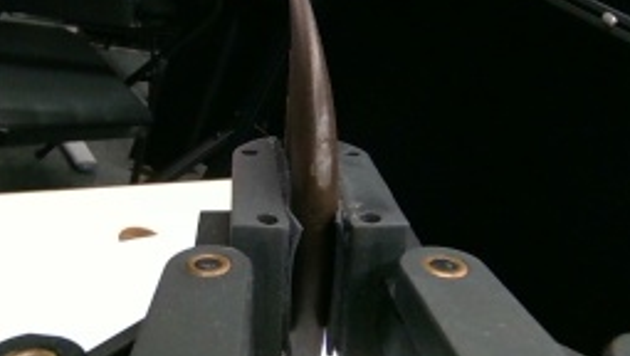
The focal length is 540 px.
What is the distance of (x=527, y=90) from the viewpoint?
1148mm

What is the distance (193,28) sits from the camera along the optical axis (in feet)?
3.680

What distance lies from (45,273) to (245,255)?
374 mm

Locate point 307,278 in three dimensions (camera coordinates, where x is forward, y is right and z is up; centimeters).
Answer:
(9.3, -0.2, -1.7)

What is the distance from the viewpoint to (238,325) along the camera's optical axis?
63mm

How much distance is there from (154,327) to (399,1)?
135.1 centimetres

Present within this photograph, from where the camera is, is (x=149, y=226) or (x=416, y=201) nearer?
(x=149, y=226)

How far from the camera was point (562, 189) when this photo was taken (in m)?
1.122

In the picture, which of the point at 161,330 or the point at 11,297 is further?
the point at 11,297

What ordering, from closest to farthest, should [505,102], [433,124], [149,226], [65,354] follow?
[65,354] < [149,226] < [505,102] < [433,124]

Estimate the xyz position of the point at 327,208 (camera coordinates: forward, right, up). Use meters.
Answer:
(0.091, 0.002, -0.005)

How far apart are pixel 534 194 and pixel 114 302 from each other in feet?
3.171

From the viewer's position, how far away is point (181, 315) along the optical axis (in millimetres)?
64

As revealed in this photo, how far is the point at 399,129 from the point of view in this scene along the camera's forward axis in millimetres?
1339

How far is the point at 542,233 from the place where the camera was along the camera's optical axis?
1.149 metres

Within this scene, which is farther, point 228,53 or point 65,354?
point 228,53

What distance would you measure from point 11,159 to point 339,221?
161.4cm

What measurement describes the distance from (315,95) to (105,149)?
1.747 meters

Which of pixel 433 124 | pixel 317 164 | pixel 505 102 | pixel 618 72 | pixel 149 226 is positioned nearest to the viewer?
pixel 317 164

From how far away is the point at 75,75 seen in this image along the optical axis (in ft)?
3.691

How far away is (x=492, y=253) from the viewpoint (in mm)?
1216

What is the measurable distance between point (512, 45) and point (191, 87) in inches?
32.37

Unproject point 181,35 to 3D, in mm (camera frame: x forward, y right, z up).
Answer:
(1147, -292, 309)
